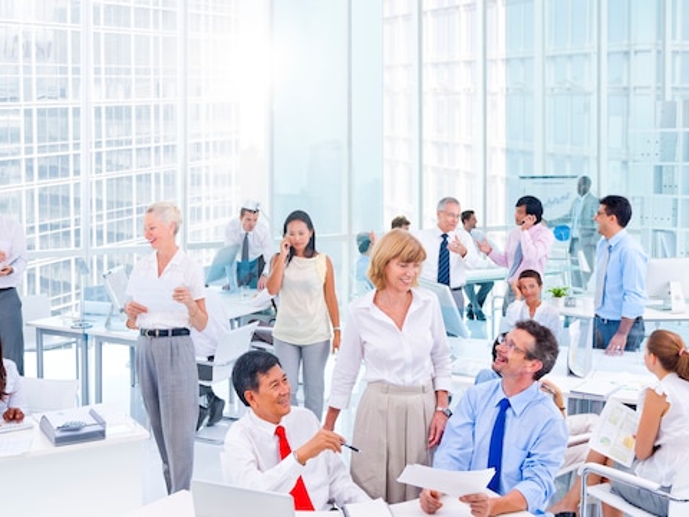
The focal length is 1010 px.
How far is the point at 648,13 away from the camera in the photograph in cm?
1159

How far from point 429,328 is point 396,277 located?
29 centimetres

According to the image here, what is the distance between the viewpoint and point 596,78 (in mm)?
11808

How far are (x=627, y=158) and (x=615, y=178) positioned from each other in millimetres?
271

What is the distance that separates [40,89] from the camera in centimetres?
984

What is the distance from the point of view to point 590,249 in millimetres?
10719

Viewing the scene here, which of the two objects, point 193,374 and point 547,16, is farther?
point 547,16

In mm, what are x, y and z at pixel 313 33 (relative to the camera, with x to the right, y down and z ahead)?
(-314, -2280, 10245)

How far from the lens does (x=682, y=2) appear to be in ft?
37.9

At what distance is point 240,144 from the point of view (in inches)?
411

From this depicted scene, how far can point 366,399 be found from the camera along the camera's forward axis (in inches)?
160

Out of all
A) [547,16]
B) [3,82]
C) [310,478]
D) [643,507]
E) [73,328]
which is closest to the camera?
[310,478]

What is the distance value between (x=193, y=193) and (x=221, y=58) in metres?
1.43

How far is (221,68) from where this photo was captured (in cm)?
1042

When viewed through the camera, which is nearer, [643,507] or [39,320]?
[643,507]

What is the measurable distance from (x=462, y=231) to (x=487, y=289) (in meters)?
1.50

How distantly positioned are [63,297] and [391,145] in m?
3.95

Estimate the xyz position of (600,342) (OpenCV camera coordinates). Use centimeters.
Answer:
(175, 57, 696)

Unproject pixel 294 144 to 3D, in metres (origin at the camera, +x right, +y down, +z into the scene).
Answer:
(-0.50, -1.16, 10.26)

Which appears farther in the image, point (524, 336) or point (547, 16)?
point (547, 16)

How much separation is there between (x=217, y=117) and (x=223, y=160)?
461 millimetres

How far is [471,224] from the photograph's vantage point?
9464mm

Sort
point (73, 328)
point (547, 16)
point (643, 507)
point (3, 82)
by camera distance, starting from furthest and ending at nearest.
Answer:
point (547, 16)
point (3, 82)
point (73, 328)
point (643, 507)
